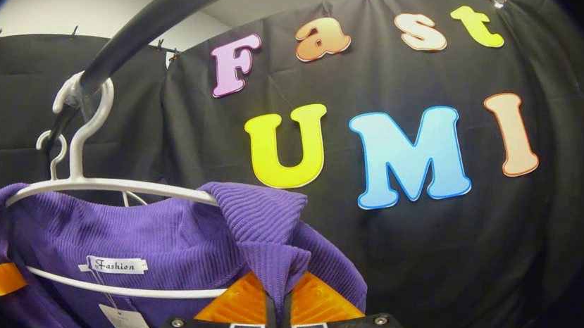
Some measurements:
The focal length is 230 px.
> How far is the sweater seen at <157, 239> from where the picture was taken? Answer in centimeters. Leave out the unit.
16
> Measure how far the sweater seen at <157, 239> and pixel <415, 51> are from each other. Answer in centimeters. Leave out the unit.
101
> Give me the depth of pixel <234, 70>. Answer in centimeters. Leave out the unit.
100
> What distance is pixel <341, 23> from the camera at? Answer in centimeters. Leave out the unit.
81
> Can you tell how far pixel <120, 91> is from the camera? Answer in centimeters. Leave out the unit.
92
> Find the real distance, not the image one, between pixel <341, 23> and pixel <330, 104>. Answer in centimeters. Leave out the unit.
46
